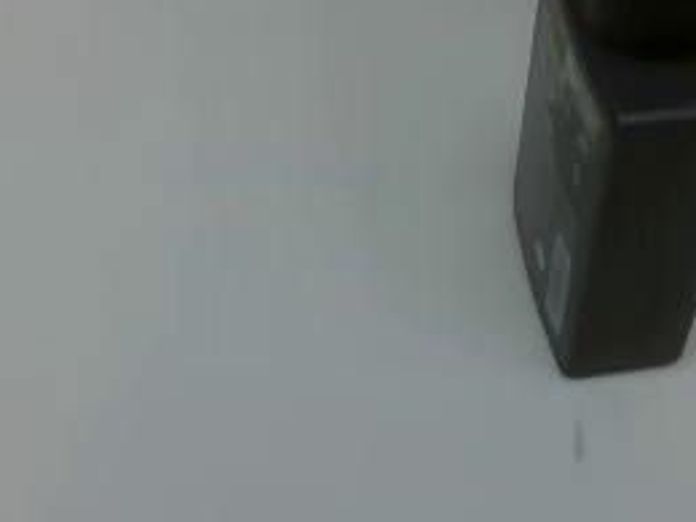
Q: What depth would a depth sensor at the camera report for the surface at [135, 416] (centimetres)? Format: JSON
A: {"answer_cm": 40.6}
Q: Identify the one closer to the camera: the pump bottle @ [635, 164] or the surface at [418, 451]. Format: JSON
A: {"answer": "pump bottle @ [635, 164]"}
Q: Depth of the surface at [526, 314] from the viewer (centimetres)? Format: JSON
A: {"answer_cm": 42.7}
Q: please estimate depth for the surface at [169, 512]
Report lengths in centimetres. Format: JSON
A: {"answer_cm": 39.1}
Q: Find the distance between the pump bottle @ [635, 164] and the surface at [432, 424]. Report lengths in centimetres. Format: JSON
A: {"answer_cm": 9.6}
Q: What distance is the surface at [501, 520] from the camera at (centimetres)? Format: JSON
A: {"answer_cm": 39.1}
Q: Less than 20 cm from the camera: is that where the surface at [432, 424] is? Format: JSON
A: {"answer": false}
